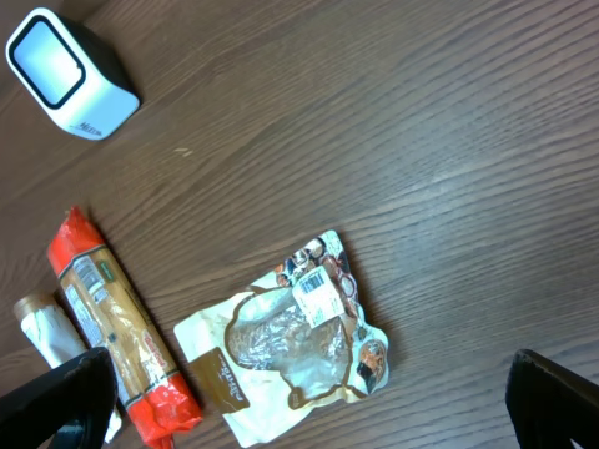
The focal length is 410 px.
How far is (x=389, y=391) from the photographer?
384mm

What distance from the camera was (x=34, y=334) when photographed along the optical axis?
20.31 inches

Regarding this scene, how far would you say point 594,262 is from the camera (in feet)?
1.033

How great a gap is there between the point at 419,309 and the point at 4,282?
612 mm

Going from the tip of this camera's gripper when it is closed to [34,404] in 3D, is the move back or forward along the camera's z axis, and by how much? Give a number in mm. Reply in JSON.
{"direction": "back", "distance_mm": 25}

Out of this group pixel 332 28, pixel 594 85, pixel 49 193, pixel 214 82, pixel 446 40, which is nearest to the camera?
pixel 594 85

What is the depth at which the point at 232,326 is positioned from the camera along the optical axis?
423 millimetres

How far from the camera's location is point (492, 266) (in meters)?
0.346

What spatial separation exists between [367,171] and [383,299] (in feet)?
0.407

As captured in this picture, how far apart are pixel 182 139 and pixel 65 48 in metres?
0.155

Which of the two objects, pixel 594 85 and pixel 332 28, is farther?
pixel 332 28

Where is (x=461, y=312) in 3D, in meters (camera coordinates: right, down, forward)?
(0.144, 0.078, 0.356)

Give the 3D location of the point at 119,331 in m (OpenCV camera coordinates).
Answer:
(-0.212, 0.126, 0.480)

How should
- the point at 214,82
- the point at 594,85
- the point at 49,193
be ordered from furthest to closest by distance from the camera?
the point at 49,193 → the point at 214,82 → the point at 594,85

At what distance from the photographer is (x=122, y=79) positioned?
49.0cm

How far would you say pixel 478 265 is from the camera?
0.350 meters

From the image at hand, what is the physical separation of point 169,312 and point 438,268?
1.039 ft

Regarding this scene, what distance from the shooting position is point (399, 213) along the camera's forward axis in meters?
0.377

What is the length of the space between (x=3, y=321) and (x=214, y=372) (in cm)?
40.3

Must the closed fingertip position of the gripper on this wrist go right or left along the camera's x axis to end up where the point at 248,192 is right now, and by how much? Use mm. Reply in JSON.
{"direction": "left", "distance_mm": 57}

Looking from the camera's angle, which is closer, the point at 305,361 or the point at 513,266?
the point at 513,266

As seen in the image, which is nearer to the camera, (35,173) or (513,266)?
(513,266)

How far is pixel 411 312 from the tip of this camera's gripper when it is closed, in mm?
301

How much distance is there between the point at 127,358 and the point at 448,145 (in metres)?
0.418

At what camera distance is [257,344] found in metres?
0.408

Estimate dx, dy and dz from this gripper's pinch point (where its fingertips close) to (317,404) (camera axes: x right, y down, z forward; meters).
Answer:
(0.015, 0.136, 0.288)

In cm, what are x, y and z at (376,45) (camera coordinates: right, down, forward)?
(7.4, -17.1, 38.3)
